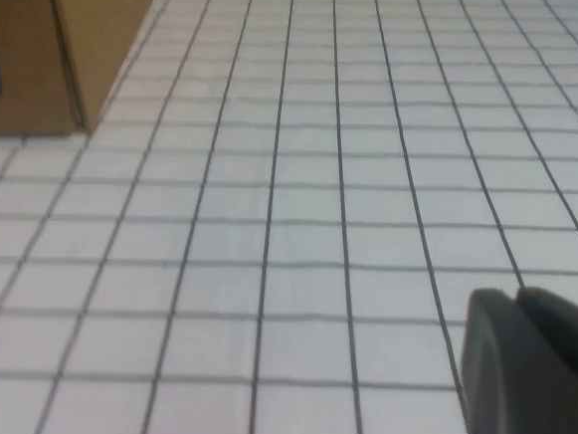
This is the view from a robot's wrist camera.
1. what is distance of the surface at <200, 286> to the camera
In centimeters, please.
About 33.1 centimeters
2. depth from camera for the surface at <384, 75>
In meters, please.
About 0.528 meters
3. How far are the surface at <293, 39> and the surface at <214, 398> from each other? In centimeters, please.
About 41.2 centimeters
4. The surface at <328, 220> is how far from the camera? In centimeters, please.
About 37.3 centimeters
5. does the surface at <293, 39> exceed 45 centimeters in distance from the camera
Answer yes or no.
Yes
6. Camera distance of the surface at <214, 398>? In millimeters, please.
About 276 millimeters
